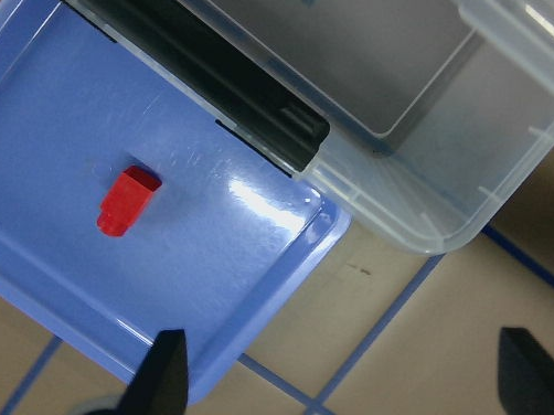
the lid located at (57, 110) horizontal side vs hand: left
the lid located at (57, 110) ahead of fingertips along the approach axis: 0.29 meters
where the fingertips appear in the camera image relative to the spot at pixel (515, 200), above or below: below
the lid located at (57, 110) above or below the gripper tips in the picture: above
